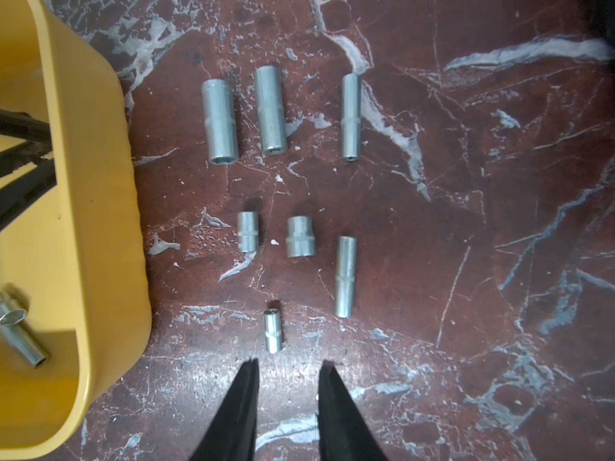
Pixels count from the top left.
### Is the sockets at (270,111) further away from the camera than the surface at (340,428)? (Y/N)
Y.

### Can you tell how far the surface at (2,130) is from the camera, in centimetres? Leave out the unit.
11.4

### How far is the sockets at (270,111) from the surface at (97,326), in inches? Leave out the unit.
5.8

